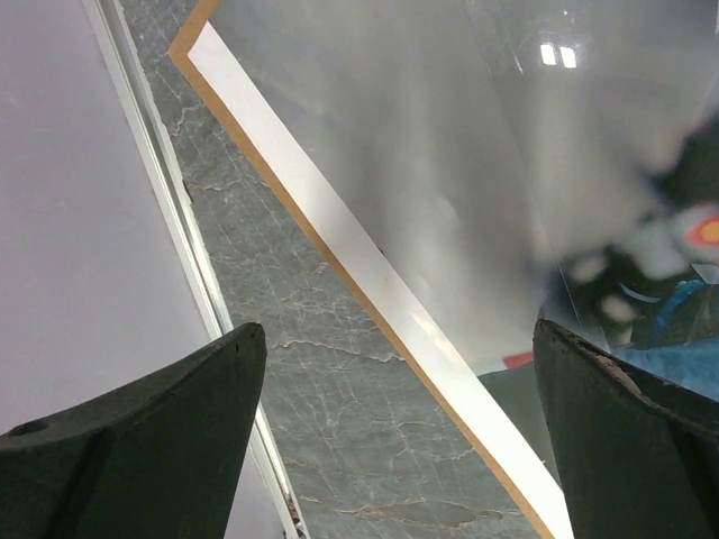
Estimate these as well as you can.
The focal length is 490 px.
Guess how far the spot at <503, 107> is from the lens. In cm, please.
12.2 cm
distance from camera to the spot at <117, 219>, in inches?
10.6 in
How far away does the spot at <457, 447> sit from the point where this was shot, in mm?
191 mm
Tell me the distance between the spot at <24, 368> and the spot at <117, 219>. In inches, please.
3.3 in
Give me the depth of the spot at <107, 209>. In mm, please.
263 mm
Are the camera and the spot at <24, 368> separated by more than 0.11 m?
yes
